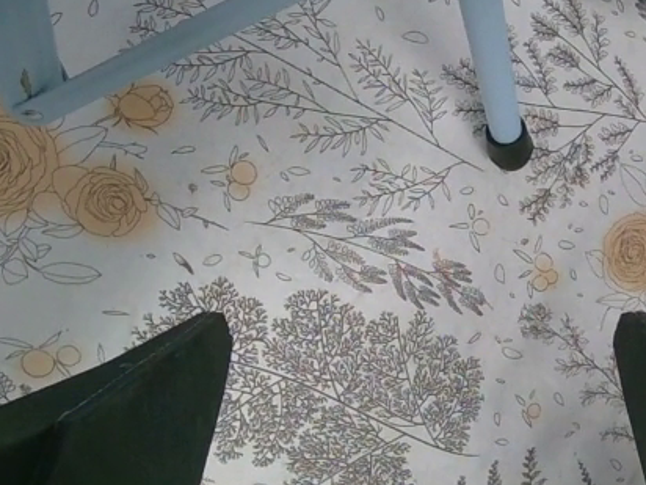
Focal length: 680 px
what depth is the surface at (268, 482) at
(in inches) 11.7 inches
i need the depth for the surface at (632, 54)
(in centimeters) 30.3 centimeters
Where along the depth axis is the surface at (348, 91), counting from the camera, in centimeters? 28.4 centimeters
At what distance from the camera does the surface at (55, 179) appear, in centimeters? 27.2 centimeters
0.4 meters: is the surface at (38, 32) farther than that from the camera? Nope
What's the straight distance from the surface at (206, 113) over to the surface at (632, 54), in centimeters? 19.9 centimeters
